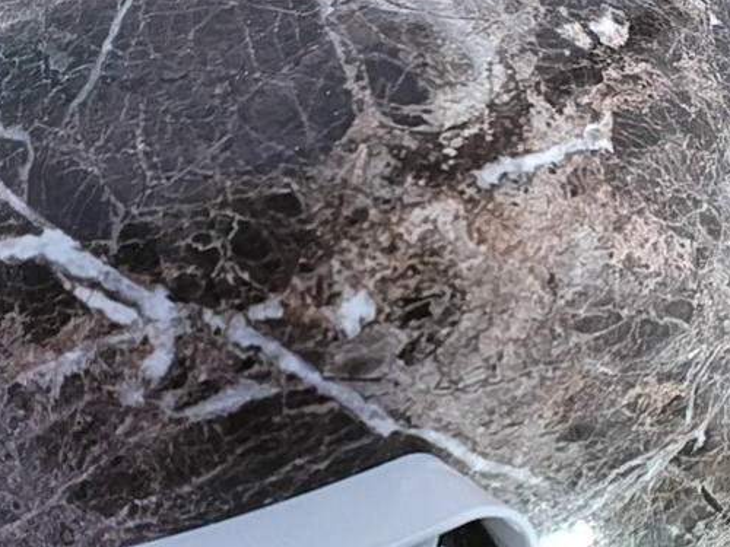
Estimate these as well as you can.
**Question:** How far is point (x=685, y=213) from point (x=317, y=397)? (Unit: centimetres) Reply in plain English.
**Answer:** Roughly 11.1 cm.

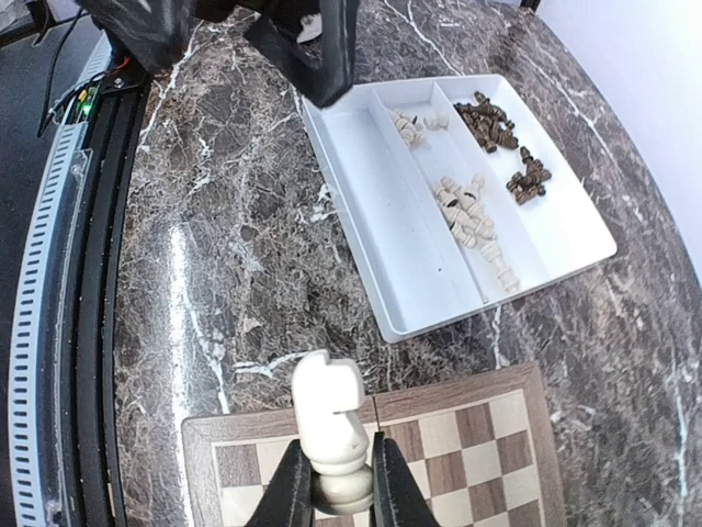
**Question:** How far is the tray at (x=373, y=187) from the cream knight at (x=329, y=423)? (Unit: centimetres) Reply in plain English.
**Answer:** Roughly 30.8 cm.

